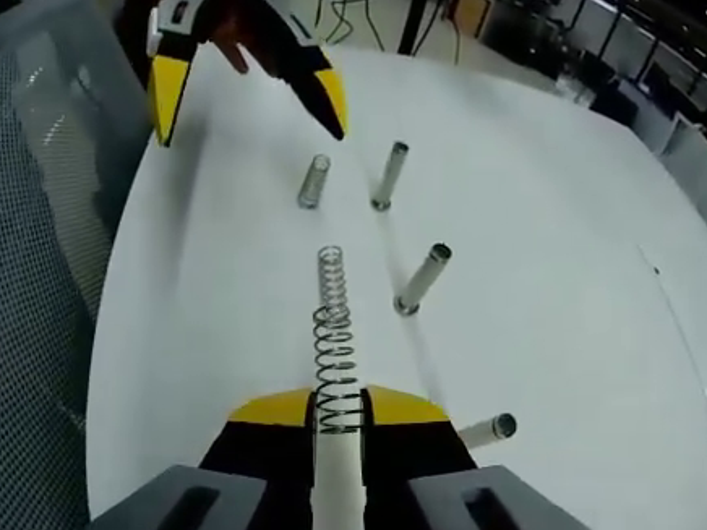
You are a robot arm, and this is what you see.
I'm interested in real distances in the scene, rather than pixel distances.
[request] Work out how far point (x=398, y=334) is from point (x=252, y=135). Tell me briefly.
[reply] Roughly 224 millimetres in a straight line.
[request] Report the point-to-point distance between point (x=355, y=252) and point (x=148, y=195). Tell me briefly.
[reply] Straight line: 166 millimetres.
[request] Calculate the distance from point (x=85, y=85) to point (x=433, y=346). Tell me briefly.
[reply] 336 millimetres or so.
[request] Say the depth of point (x=398, y=334). Answer in a sentence.
[reply] Point (x=398, y=334) sits about 207 millimetres away.
[request] am i right that point (x=85, y=85) is further from camera than point (x=252, y=135)
[reply] no
[request] What's the distance from my viewpoint to point (x=148, y=195)? Tell me briefly.
[reply] Maybe 228 millimetres.
